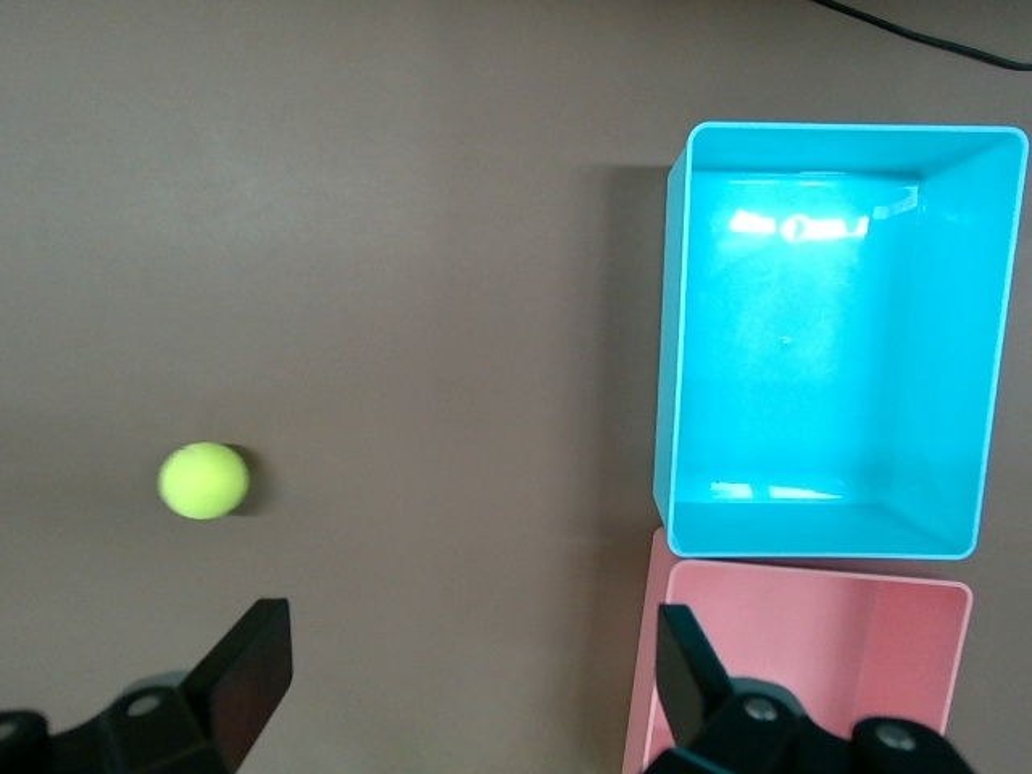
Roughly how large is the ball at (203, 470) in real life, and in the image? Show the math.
True span: about 6.1 cm
Edges: (203, 442), (203, 520)
Apparent span = 520 - 442 = 78 px
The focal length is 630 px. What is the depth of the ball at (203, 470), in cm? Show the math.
Distance from the camera = focal length * true span / apparent span = 630 * 6.1 / 78 = 49.3 cm
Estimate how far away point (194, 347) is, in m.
0.515
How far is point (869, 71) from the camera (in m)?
0.506
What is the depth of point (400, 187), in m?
0.494
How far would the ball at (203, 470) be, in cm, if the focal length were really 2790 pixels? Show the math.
Distance from the camera = focal length * true span / apparent span = 2790 * 6.1 / 78 = 218.2 cm
